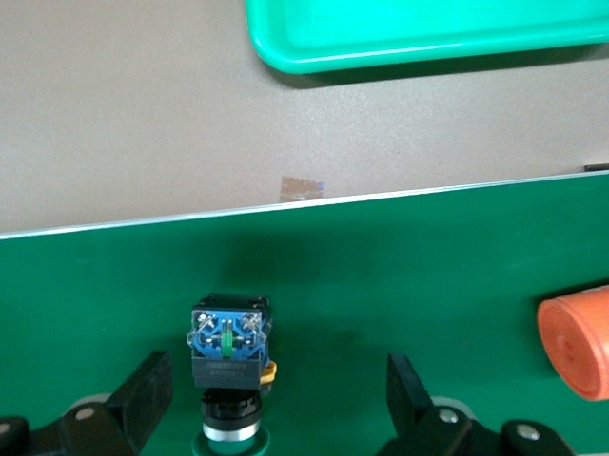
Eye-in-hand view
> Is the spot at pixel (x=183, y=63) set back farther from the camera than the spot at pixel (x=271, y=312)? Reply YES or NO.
YES
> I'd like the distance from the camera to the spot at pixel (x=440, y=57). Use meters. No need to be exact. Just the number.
0.22
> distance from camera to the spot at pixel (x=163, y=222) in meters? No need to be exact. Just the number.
0.19
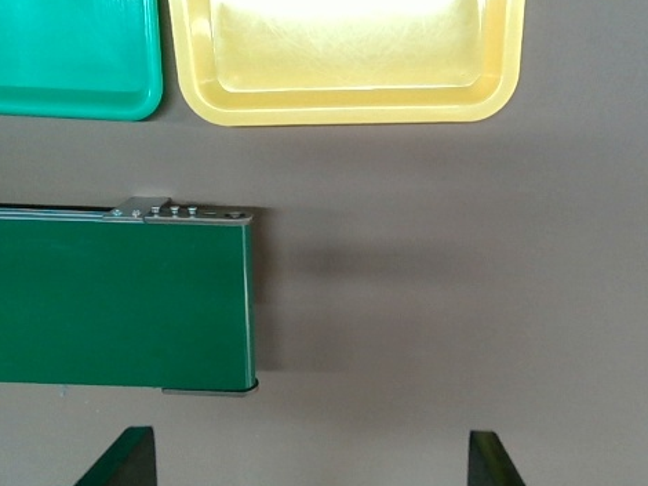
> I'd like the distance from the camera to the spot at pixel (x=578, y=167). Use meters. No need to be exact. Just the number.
0.45
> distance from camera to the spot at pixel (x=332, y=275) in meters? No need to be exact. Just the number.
0.50
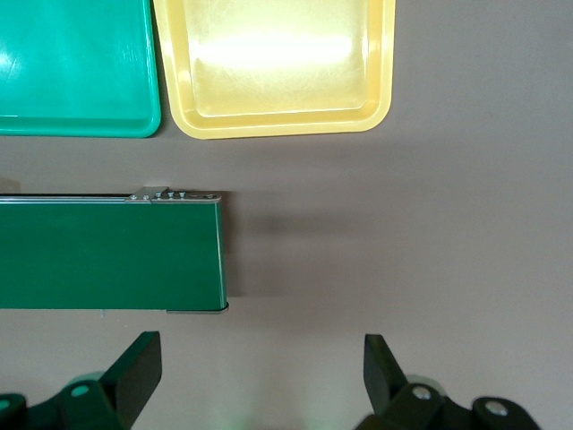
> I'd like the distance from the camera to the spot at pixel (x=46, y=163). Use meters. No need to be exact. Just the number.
0.47
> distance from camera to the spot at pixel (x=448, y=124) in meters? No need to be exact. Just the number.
0.44
